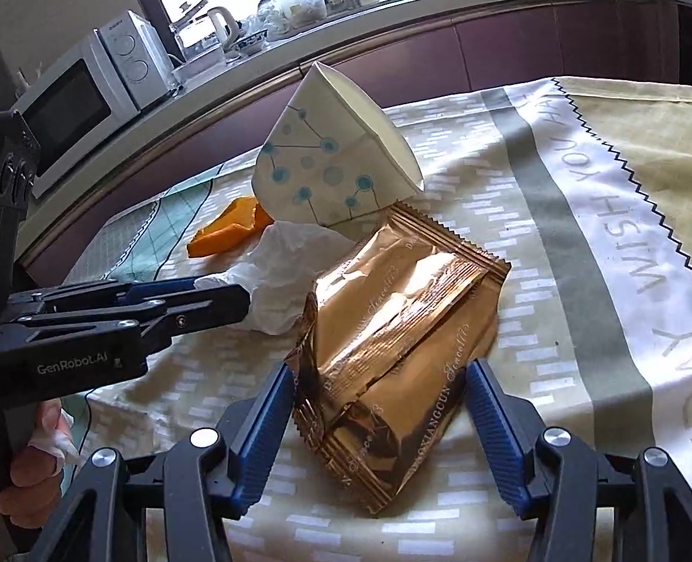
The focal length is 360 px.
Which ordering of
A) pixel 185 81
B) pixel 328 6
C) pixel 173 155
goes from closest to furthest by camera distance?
1. pixel 173 155
2. pixel 185 81
3. pixel 328 6

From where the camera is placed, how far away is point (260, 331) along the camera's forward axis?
0.599ft

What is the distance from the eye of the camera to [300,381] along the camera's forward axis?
0.411 feet

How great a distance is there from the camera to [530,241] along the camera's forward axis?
15.8 centimetres

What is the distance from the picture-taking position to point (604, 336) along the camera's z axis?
0.112 meters

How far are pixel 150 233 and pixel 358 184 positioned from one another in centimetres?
26.1

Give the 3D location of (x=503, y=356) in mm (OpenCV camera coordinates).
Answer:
(60, 29, 126)

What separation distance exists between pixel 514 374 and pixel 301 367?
78mm

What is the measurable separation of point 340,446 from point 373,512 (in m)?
0.026

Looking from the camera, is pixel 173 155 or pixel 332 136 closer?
pixel 332 136

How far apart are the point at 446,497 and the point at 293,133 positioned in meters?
0.181

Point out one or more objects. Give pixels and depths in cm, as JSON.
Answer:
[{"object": "gold wrapper", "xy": [404, 355], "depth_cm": 11.7}]

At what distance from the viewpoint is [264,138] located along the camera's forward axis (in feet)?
2.040

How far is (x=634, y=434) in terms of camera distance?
82 mm

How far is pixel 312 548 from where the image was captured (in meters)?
0.094

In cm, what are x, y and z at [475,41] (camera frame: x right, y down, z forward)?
(27.2, -52.8, 62.2)

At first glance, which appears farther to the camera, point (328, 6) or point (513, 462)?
point (328, 6)

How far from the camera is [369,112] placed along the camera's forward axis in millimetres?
175
